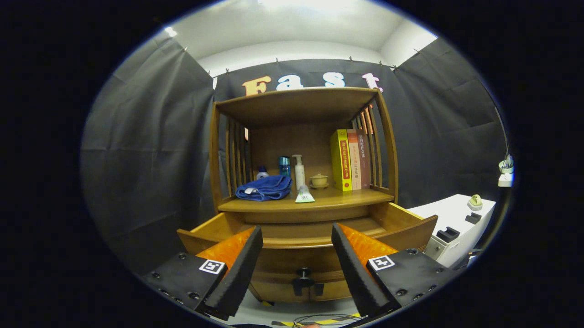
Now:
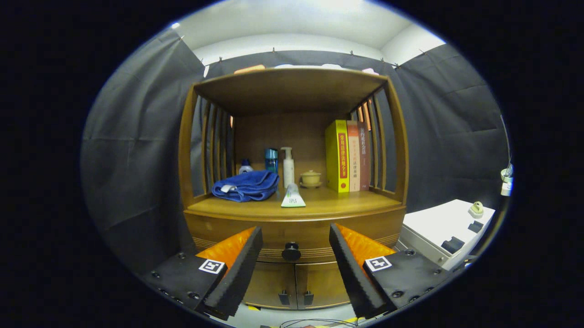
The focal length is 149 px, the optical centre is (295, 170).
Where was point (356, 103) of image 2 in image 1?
[355, 112]
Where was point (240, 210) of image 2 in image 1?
[262, 207]
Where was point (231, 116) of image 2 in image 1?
[246, 129]
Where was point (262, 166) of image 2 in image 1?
[277, 172]
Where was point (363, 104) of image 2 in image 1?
[361, 112]
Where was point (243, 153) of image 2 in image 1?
[259, 161]
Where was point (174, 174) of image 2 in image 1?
[193, 181]
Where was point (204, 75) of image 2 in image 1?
[214, 87]
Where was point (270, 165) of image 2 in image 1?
[283, 171]
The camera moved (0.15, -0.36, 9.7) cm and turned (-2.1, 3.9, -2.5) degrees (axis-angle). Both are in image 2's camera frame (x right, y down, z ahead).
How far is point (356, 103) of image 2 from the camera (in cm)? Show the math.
Same point in image 1: (355, 112)
Lens distortion: too large to triangulate
Depth ≈ 52.3 cm
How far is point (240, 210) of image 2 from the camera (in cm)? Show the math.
Same point in image 1: (262, 207)
Lens distortion: too large to triangulate
Depth ≈ 32.9 cm
